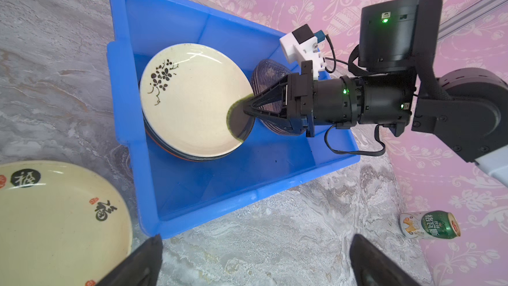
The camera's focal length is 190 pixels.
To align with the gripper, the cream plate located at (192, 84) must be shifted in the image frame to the right.
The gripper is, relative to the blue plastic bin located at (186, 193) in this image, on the right.
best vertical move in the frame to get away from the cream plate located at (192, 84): down
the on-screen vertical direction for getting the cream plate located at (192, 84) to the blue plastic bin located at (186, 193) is down
